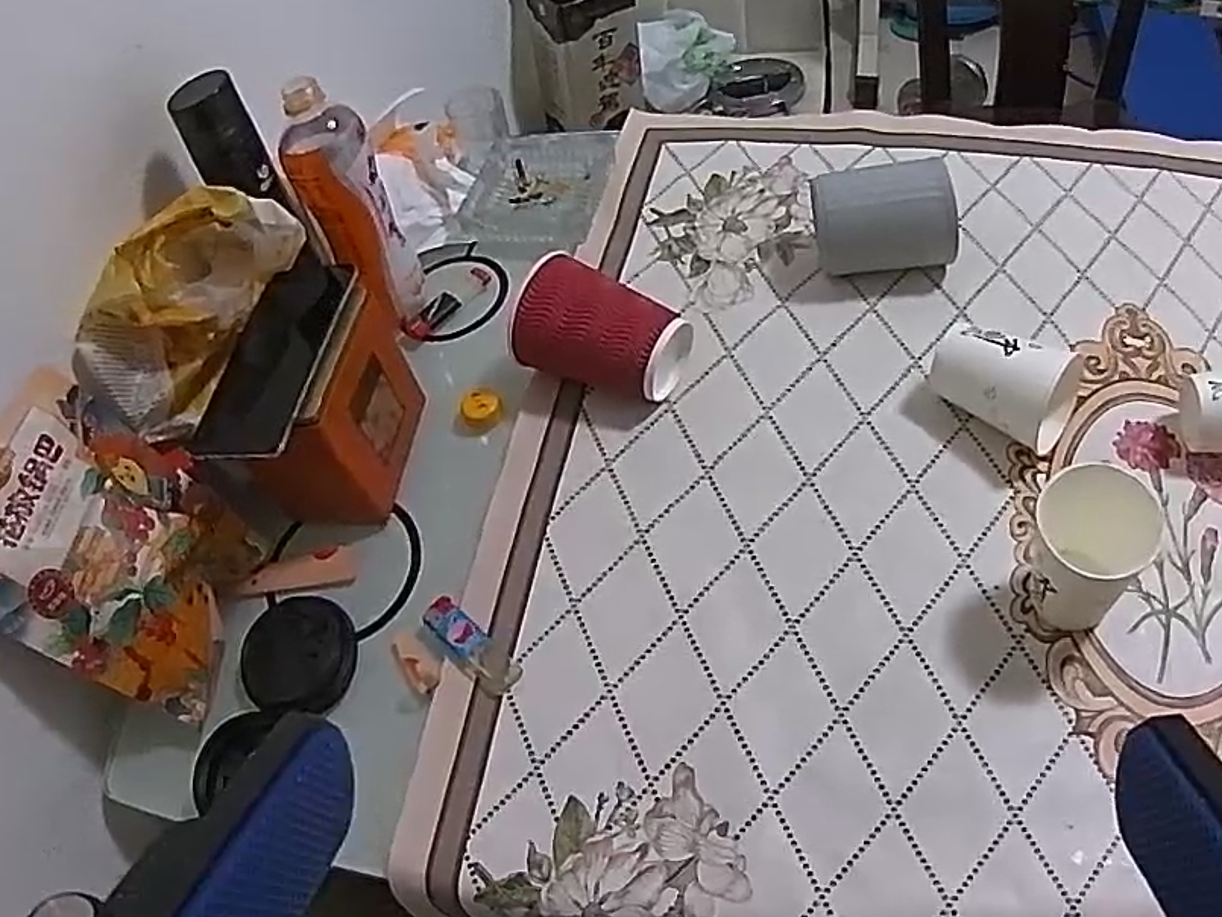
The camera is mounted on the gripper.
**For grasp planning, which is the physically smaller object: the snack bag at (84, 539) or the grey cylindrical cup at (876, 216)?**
The grey cylindrical cup.

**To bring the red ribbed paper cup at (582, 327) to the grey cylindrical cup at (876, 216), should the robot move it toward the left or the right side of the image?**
Right.

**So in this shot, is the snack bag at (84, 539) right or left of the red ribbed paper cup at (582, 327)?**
Left.

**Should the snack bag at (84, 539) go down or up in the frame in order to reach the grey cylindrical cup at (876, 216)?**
Up.

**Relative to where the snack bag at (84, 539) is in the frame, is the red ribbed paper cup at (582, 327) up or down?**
Up.

